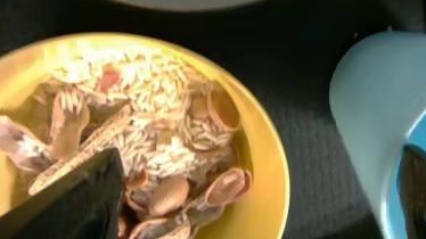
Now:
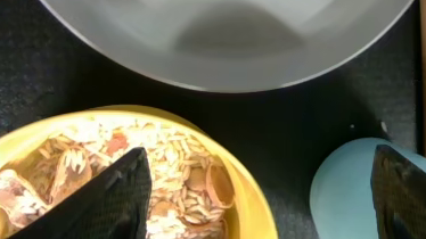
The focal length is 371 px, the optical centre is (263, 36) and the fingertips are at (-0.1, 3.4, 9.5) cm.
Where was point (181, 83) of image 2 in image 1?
[163, 6]
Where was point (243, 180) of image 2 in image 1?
[246, 102]
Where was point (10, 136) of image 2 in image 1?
out of view
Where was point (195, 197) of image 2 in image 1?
[200, 124]
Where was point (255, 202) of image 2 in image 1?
[261, 122]
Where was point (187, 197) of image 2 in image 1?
[192, 125]
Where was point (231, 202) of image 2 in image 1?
[238, 124]
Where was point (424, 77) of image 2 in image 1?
out of view
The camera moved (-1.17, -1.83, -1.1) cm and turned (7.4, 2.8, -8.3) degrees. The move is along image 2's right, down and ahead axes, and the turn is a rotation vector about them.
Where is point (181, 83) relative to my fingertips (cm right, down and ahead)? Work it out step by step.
Match in image 1: (163, 6)
Lens distortion: small
Without the rotation = (163, 6) rotated by (-7.4, -2.8, 8.3) degrees = (146, 38)
Parallax in y = 38 − 83 = -45 px
Pixels from centre = 38 − 36 = 2 px
Depth = (focal length × move down − pixels from centre × move ahead) ÷ parallax = (371 × (-1.83) − 2 × (-1.1)) ÷ (-45) = (-678.93 − (-2.2)) ÷ (-45) = -676.73 ÷ (-45) = 15.0 cm
Right of the camera = (x − centre x) × depth ÷ focal length = (181 − 263) × 15.0 ÷ 371 = -3.3 cm
Down from the camera = (y − centre y) × depth ÷ focal length = (83 − 36) × 15.0 ÷ 371 = 1.9 cm
From the fingertips = (right, down, depth) − fingertips = (-3.3, 1.9, 15.0) − (-0.1, 3.4, 9.5) = (-3.2, -1.5, 5.5) cm
Would closing now pinch that exact spot? no
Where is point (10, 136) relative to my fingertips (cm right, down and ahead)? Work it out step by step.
Match in image 1: out of view, so can't triangulate
Estimated depth ≈ 11.4 cm
Right of the camera = (x − centre x) × depth ÷ focal length = (10 − 263) × 11.4 ÷ 371 = -7.8 cm
Down from the camera = (y − centre y) × depth ÷ focal length = (136 − 36) × 11.4 ÷ 371 = 3.1 cm
From the fingertips = (right, down, depth) − fingertips = (-7.8, 3.1, 11.4) − (-0.1, 3.4, 9.5) = (-7.7, -0.3, 1.9) cm
Would closing now pinch that exact spot? no
